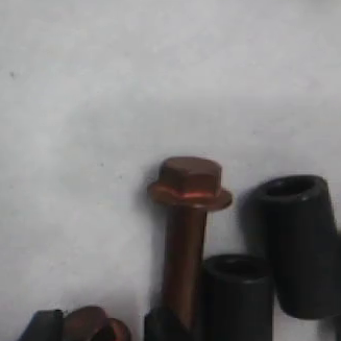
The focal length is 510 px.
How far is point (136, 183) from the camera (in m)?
0.13
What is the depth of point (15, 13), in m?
0.12
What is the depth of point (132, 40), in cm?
12.1
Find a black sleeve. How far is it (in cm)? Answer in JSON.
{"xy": [239, 320], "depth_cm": 12.6}
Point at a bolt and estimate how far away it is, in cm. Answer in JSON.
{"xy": [97, 337], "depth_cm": 12.1}
